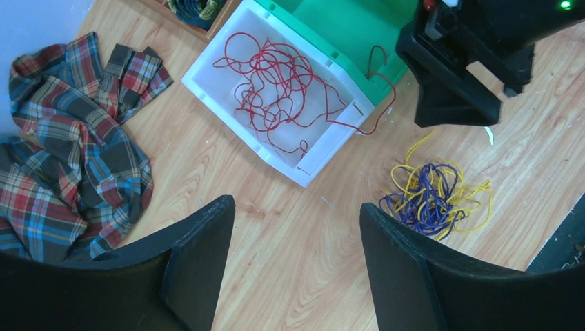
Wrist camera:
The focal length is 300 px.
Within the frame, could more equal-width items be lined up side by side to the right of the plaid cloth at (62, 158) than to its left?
yes
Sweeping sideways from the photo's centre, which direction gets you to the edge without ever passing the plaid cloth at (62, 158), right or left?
right
